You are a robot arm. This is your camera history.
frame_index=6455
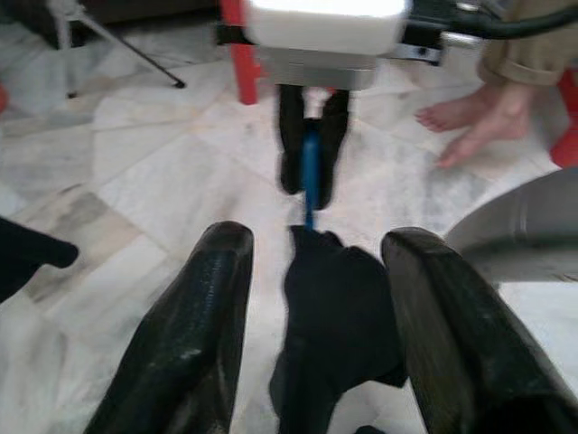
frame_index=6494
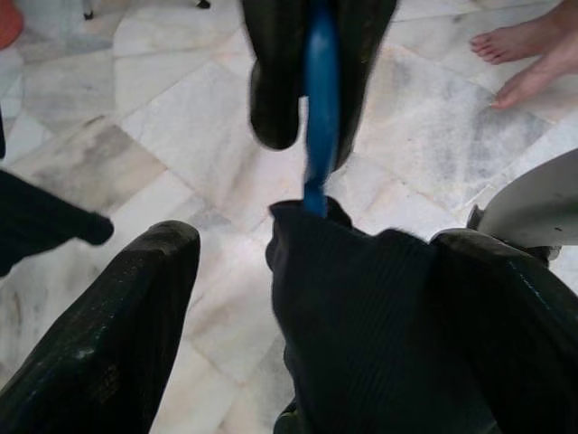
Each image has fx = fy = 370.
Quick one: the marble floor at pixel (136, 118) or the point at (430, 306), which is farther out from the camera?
the marble floor at pixel (136, 118)

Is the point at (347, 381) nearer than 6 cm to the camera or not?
no

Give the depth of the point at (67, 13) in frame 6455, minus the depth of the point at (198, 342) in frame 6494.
16.2 cm

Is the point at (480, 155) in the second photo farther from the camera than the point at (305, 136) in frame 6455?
yes

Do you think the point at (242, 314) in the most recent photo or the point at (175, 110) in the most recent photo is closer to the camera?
the point at (242, 314) in the most recent photo

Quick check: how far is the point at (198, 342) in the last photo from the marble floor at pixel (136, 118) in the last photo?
62.9 cm

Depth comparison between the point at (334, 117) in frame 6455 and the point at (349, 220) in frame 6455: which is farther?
the point at (349, 220) in frame 6455

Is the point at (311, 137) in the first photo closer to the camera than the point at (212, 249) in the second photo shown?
yes

